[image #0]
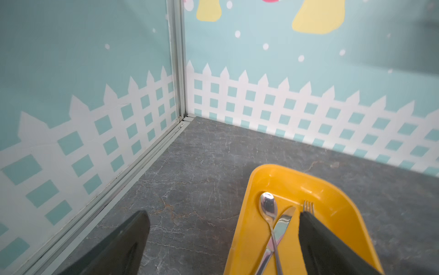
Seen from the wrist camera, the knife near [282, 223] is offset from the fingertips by 11 centimeters right.
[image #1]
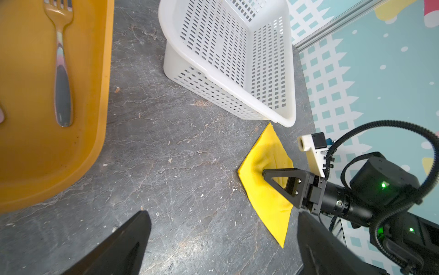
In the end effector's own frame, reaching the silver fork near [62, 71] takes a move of 17 centimeters left, 7 centimeters up and 12 centimeters forward.
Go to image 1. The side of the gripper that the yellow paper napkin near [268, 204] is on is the right.
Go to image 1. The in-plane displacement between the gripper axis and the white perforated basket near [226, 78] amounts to 1 centimeter right and 6 centimeters up.
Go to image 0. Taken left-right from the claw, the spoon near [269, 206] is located 9 centimeters right.
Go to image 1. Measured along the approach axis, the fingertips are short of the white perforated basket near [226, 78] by 13 centimeters.
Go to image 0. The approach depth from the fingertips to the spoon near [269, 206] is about 13 centimeters.
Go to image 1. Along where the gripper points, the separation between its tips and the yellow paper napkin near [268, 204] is 18 centimeters.
